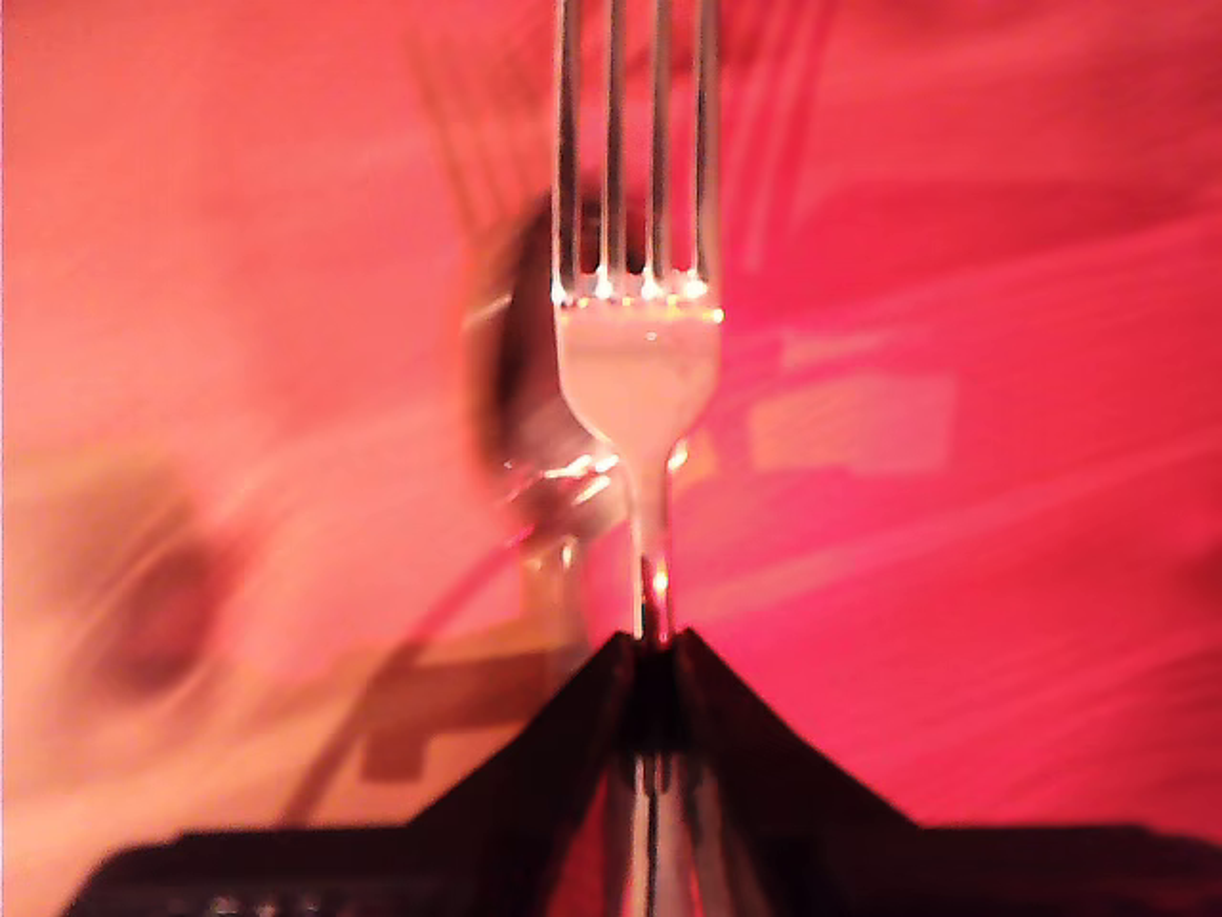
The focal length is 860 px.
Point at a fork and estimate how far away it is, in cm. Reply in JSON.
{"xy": [638, 335], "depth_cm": 13.7}
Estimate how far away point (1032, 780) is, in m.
0.188
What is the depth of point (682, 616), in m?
0.170
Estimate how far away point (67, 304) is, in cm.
14.7
